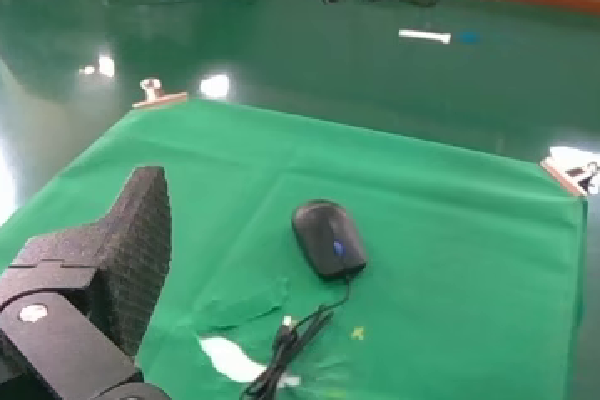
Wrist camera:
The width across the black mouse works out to 60 millimetres.
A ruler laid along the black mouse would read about 91 millimetres.
